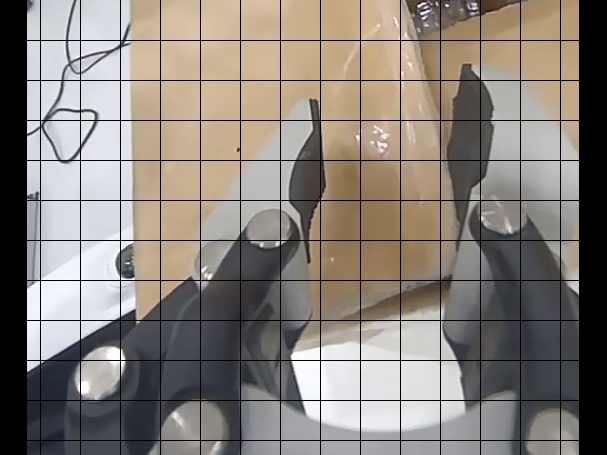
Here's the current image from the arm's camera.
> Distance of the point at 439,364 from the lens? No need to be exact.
286 mm
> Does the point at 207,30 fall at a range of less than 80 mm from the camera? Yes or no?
No
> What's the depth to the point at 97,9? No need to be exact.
1431 mm
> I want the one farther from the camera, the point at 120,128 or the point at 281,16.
The point at 120,128
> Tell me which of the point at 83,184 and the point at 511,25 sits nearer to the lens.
The point at 511,25
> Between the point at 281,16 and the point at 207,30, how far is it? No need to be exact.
34 mm
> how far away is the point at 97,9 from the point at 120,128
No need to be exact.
433 mm
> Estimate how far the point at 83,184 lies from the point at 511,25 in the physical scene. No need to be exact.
1312 mm
